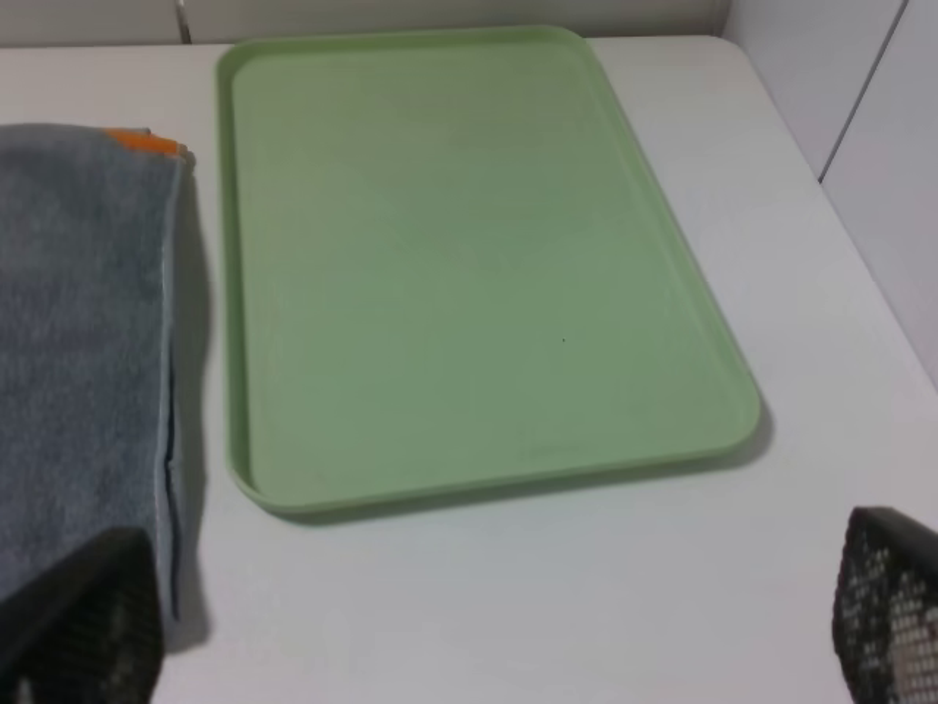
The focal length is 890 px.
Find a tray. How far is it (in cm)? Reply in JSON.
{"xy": [471, 304], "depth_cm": 50.1}
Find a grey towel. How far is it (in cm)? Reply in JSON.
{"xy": [90, 439], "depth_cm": 41.3}
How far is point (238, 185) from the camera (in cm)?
54.7
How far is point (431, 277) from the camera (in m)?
0.511
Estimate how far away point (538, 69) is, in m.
0.648
